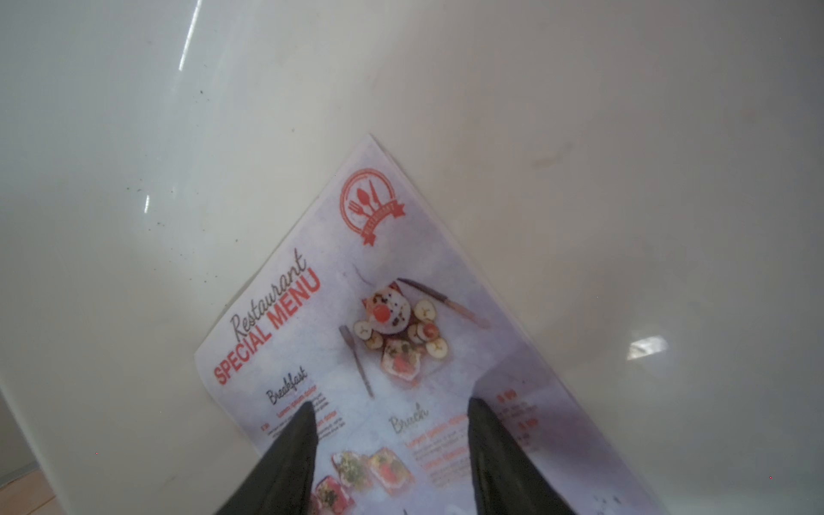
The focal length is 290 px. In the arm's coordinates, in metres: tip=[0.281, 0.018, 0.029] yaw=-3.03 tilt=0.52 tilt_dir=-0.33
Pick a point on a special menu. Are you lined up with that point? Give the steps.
Special menu: at (379, 268)
Going straight down, the gripper lands at: (413, 393)
Offset right in the image ≈ -0.014 m
Offset up in the image ≈ 0.043 m
Image right, in the arm's axes = (cos(yaw), sin(yaw)) = (cos(-3.03), sin(-3.03)) = (-0.994, -0.111)
Image up, in the arm's axes = (-sin(yaw), cos(yaw)) = (0.111, -0.994)
Move = offset right · image right + offset up · image up = -0.014 · (-0.994, -0.111) + 0.043 · (0.111, -0.994) = (0.019, -0.041) m
New position = tip + move = (0.281, 0.018) + (0.019, -0.041) = (0.300, -0.023) m
Distance to move = √(0.019² + (-0.041)²) = 0.045 m
Lined up (within 0.02 m)? 0.045 ≥ 0.02, so no
